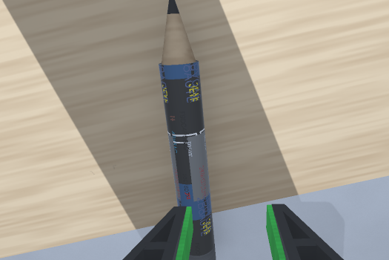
| fingertip-to-marker distance | 4 centimeters |
